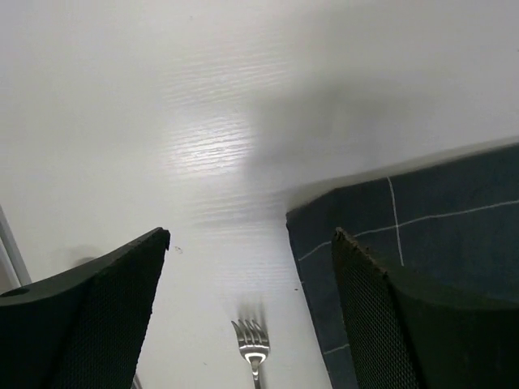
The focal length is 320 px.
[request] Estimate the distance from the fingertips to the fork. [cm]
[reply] 16.4 cm
